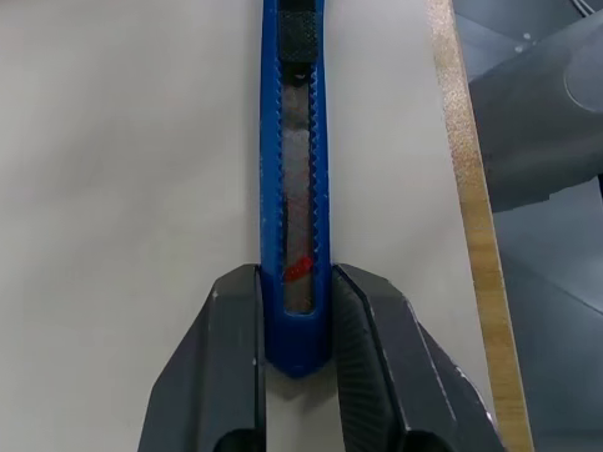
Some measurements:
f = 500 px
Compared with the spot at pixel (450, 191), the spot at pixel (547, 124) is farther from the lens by 17.8 centimetres.
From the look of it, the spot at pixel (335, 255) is 10.3 centimetres from the camera.
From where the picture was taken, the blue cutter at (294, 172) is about 10.7 centimetres away.
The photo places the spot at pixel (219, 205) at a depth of 10.6 centimetres.
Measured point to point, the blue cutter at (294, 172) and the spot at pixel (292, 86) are 2.1 centimetres apart.
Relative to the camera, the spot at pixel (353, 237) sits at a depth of 10.1 centimetres.
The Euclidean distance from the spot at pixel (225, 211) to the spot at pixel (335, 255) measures 2.5 centimetres.
